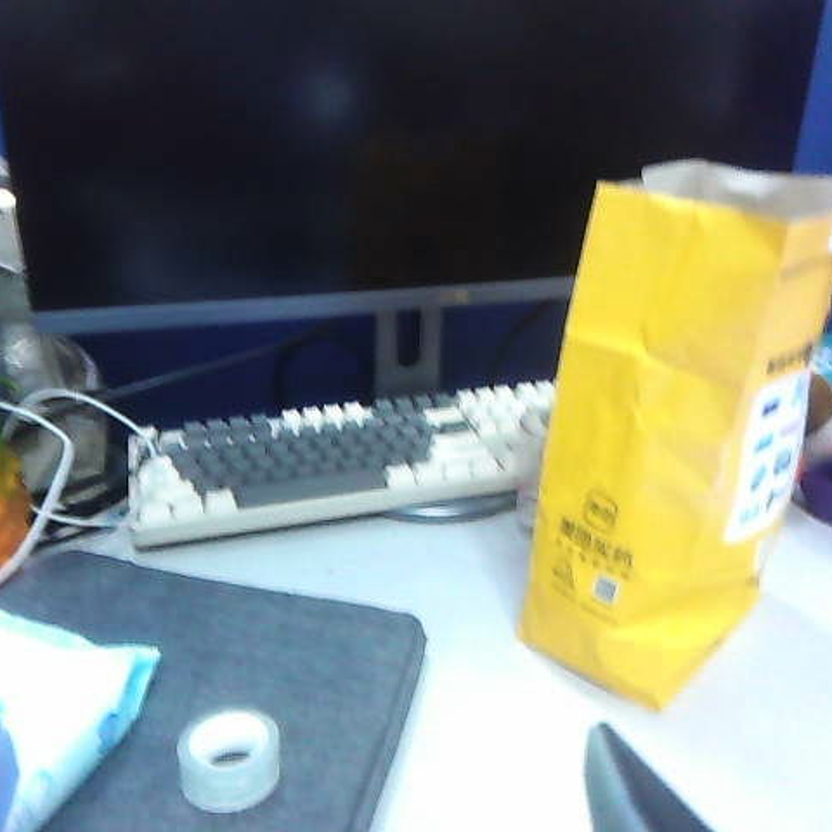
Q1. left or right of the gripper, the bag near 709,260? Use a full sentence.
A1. In the photo, the bag near 709,260 is found to the right of the gripper.

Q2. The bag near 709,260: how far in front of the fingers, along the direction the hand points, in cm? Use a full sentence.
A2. The forward offset of the bag near 709,260 from the gripper's fingertips along the tool axis is 27.4 cm.

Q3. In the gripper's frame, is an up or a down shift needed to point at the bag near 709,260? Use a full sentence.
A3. In the end effector's frame, pointing straight at the bag near 709,260 requires the gripper to move down.

